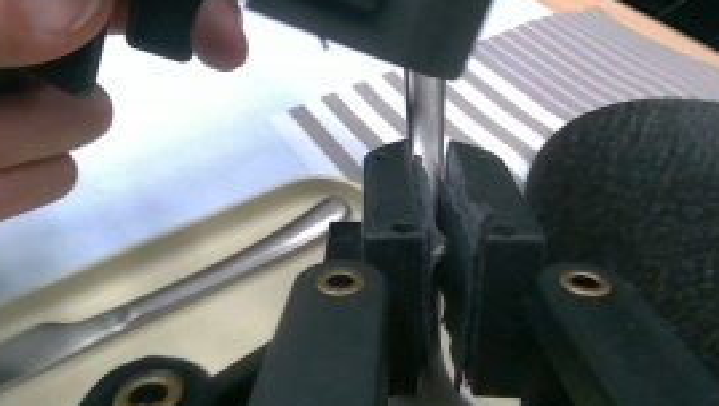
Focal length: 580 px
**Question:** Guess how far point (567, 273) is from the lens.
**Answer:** Its depth is about 72 millimetres.

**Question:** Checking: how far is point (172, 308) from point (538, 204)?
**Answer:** It comes to 169 millimetres.

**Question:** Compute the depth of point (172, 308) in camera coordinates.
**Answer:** About 248 millimetres.

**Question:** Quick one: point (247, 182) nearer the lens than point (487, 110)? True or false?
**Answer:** true

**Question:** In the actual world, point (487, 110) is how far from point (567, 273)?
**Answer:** That's roughly 292 millimetres.

